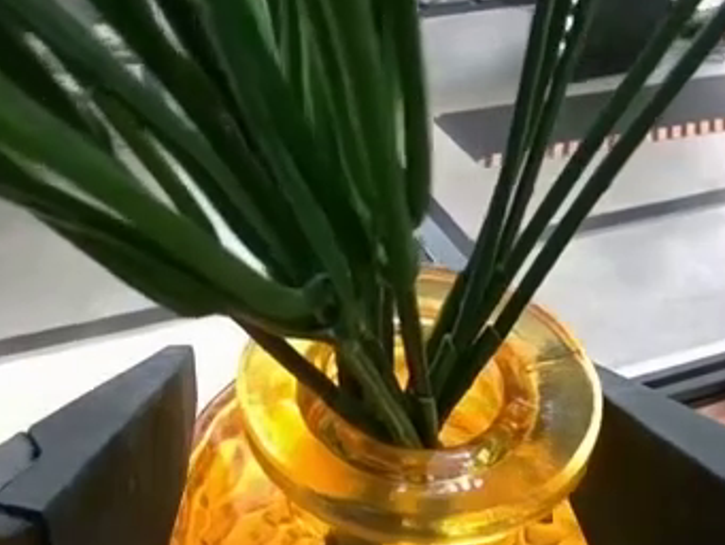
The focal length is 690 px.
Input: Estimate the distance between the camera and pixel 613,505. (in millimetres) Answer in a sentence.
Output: The distance between the camera and pixel 613,505 comes out to 90 mm.
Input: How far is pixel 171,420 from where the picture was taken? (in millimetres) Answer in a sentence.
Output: The estimated depth of pixel 171,420 from the camera is 90 mm.
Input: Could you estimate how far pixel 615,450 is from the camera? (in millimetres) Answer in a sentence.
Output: In camera coordinates, pixel 615,450 has a depth of 89 mm.
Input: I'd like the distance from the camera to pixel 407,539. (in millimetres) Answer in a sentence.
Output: The distance between the camera and pixel 407,539 comes out to 86 mm.
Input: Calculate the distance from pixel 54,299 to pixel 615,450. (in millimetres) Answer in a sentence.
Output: The estimated distance from pixel 615,450 to pixel 54,299 is 2096 mm.
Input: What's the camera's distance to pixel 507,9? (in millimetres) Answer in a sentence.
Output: The distance between the camera and pixel 507,9 comes out to 4081 mm.
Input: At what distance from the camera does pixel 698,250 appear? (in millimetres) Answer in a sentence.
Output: Pixel 698,250 appears at a camera distance of 2127 mm.
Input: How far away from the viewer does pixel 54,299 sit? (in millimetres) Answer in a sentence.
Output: The depth at pixel 54,299 is 1963 mm.
